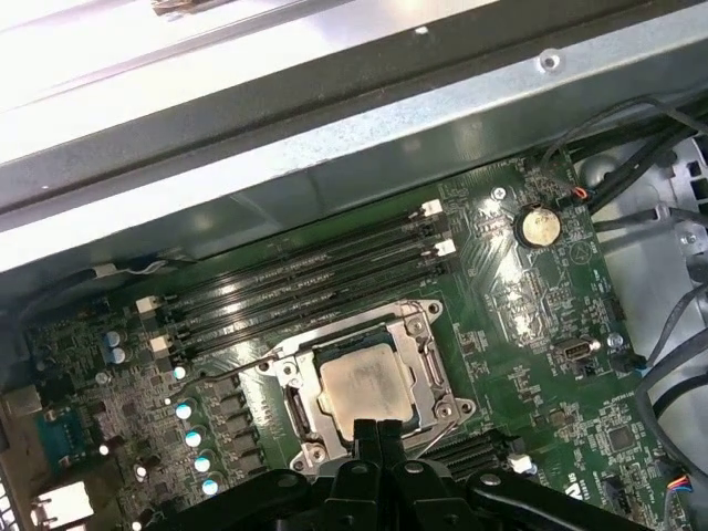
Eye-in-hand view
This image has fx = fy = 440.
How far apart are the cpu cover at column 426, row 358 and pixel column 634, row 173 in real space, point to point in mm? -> 154
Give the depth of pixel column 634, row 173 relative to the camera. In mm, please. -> 239
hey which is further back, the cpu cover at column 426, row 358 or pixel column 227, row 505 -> cpu cover at column 426, row 358
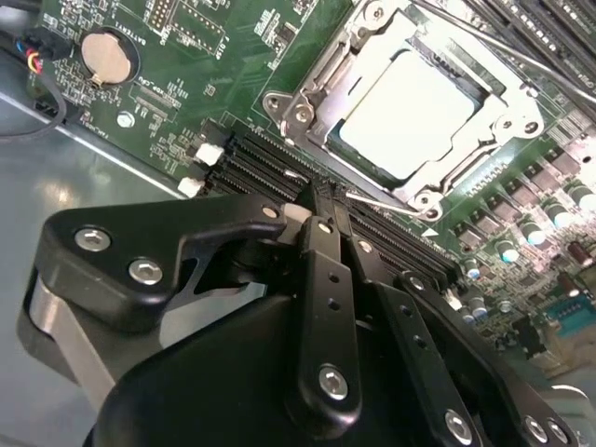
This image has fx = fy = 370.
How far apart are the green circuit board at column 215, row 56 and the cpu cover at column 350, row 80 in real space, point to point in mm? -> 56
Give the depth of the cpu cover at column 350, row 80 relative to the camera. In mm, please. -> 144
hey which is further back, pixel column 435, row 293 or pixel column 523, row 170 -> pixel column 523, row 170
